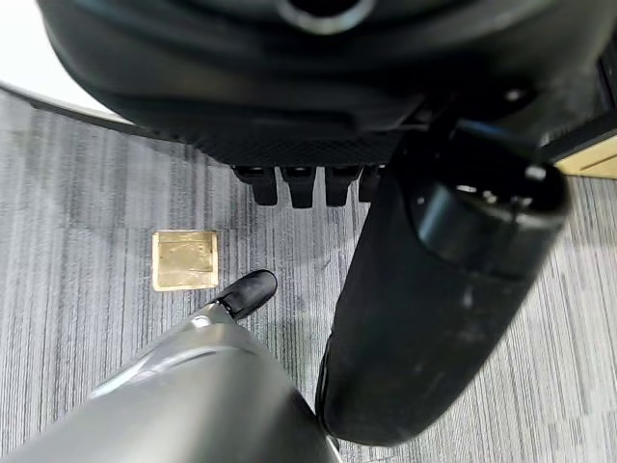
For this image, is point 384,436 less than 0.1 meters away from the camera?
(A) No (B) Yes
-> (B)
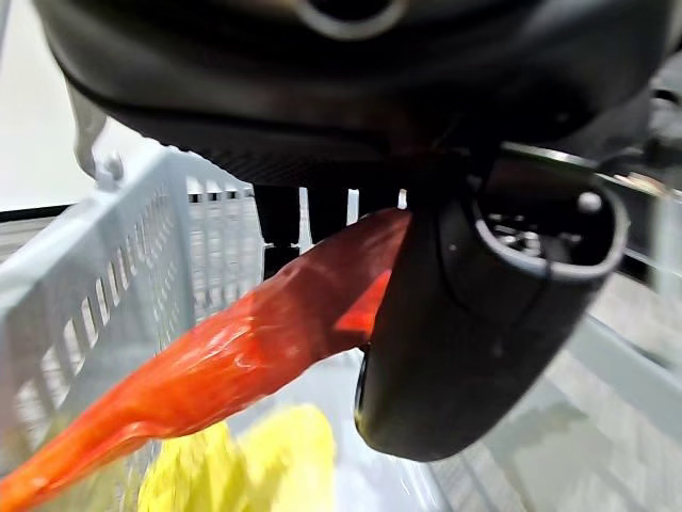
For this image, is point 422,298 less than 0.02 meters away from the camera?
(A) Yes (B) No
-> (B)
